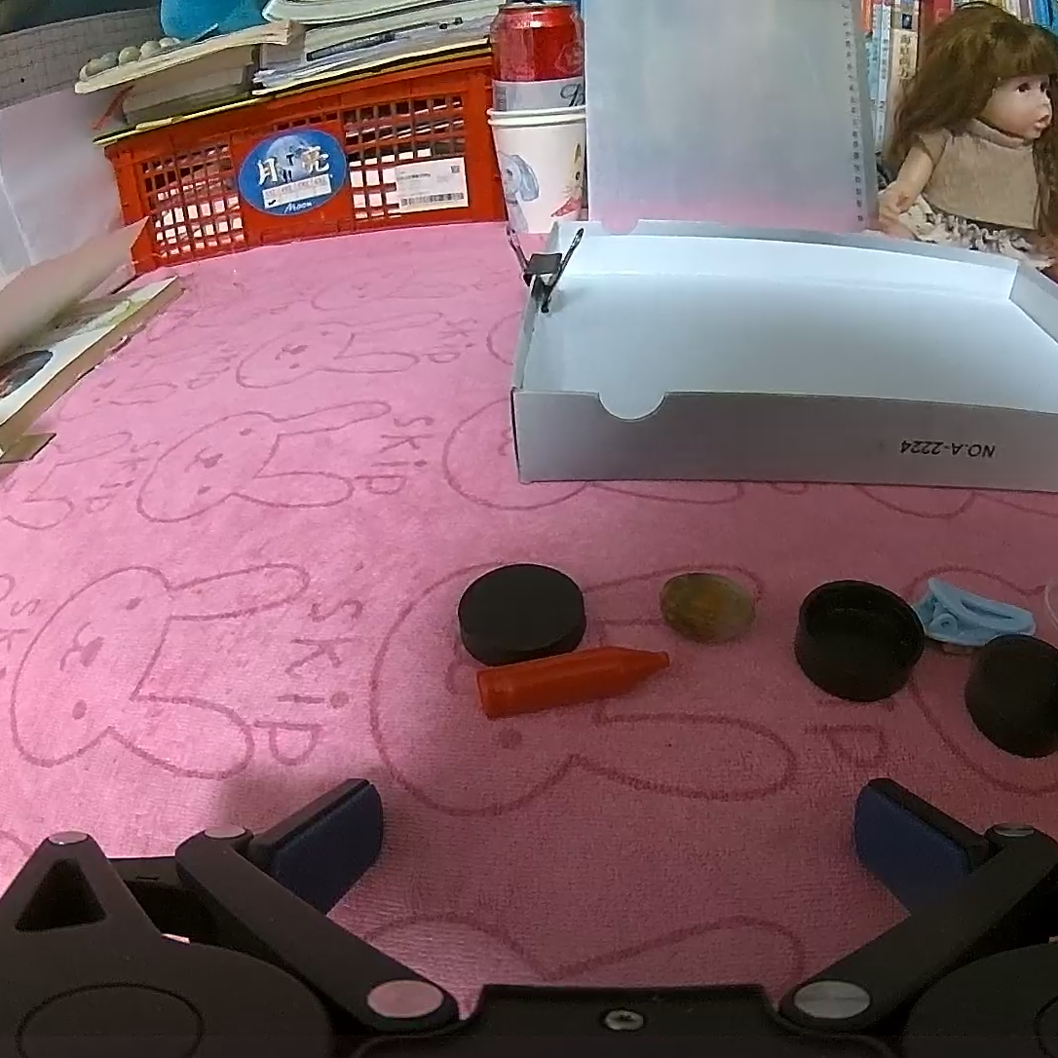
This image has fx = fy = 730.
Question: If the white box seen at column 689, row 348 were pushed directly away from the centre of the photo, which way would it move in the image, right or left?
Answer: right

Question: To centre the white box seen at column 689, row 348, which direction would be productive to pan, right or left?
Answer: right

